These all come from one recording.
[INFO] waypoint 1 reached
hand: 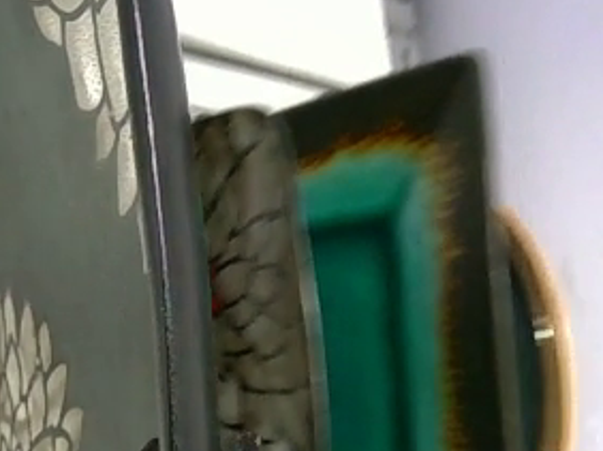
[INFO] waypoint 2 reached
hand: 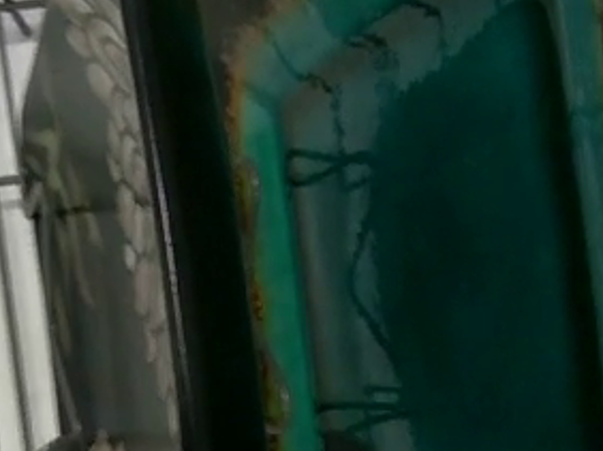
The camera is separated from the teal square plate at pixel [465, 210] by 18.6cm.
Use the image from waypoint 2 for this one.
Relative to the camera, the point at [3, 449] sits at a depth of 29.8cm.
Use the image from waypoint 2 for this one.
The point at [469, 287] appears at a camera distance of 18.7cm.
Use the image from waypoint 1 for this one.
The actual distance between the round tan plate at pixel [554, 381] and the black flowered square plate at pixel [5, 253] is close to 19.8cm.
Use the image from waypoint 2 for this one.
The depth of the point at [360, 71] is 21.9cm.
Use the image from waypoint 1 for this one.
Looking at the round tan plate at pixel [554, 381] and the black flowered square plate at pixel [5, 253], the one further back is the round tan plate.
